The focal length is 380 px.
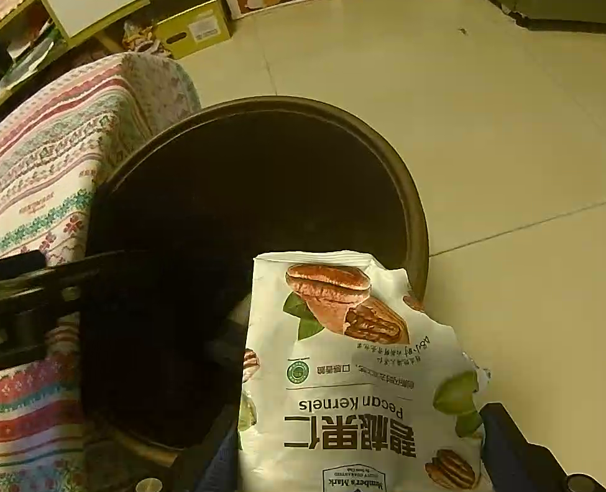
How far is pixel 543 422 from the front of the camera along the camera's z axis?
35.6 centimetres

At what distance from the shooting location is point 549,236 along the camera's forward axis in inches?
18.68

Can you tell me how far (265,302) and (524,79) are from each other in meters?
0.802

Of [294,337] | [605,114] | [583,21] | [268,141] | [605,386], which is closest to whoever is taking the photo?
[294,337]

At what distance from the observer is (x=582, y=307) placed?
411mm

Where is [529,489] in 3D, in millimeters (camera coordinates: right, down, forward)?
(48, 52, 60)

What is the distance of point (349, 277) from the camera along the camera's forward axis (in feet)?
0.401

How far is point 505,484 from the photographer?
7.1cm

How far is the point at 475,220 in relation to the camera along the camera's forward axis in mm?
513

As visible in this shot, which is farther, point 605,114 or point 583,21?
point 583,21

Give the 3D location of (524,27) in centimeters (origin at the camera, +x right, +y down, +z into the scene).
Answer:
(53.6, -61.1, 76.3)

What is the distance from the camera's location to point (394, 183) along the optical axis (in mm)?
224

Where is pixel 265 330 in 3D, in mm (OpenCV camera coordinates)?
(-12, 25, 112)

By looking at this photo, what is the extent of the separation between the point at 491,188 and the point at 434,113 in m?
0.190

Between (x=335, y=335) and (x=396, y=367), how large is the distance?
0.065 ft

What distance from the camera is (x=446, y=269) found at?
1.590 ft

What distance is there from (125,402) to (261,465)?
0.175 meters

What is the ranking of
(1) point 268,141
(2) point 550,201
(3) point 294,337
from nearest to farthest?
(3) point 294,337 → (1) point 268,141 → (2) point 550,201

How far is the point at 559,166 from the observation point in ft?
1.744

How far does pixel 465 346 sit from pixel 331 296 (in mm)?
379

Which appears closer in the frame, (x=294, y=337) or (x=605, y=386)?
(x=294, y=337)

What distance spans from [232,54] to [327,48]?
0.802 ft

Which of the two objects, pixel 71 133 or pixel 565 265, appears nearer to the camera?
pixel 71 133
